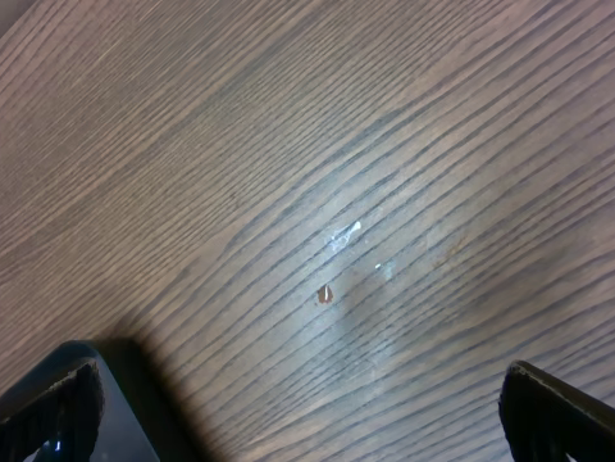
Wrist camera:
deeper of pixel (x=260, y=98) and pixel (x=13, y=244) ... pixel (x=13, y=244)
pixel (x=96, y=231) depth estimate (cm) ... 30.2
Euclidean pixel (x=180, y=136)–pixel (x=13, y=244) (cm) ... 16.7
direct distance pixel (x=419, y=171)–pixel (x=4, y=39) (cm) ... 34.6
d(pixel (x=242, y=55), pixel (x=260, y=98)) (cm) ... 3.3
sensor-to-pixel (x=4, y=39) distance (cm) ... 33.0
